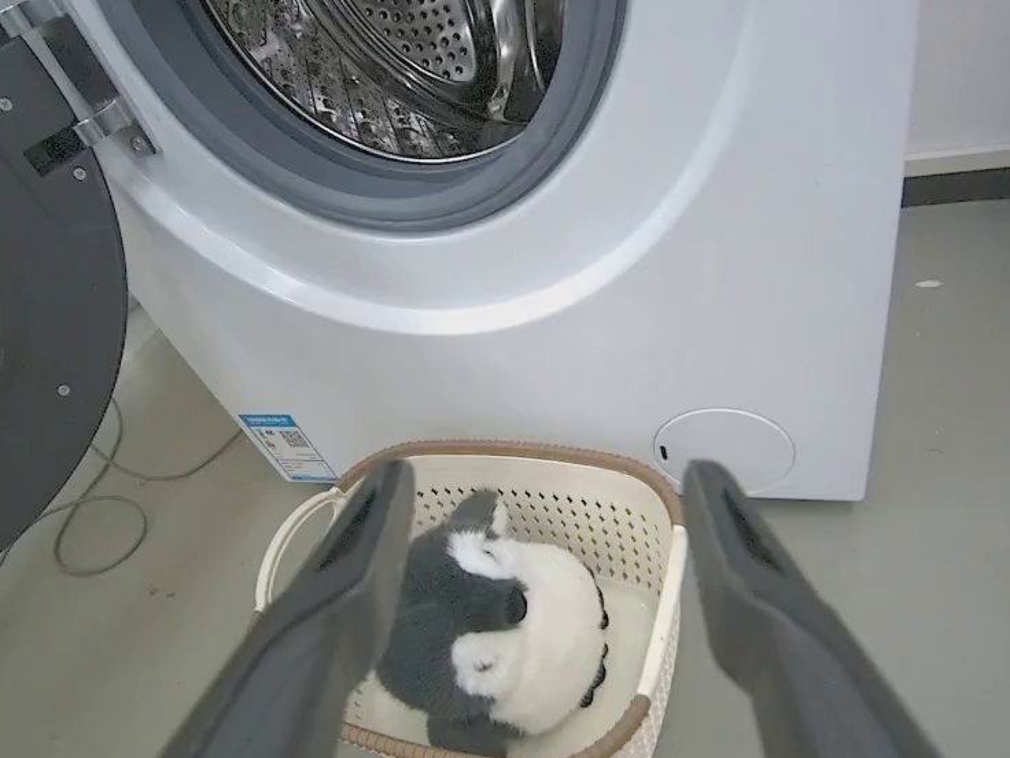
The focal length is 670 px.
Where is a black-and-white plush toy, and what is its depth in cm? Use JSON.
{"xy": [491, 662], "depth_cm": 42.1}
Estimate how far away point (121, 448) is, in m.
1.003
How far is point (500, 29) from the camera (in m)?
0.731
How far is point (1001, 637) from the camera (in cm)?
49.2
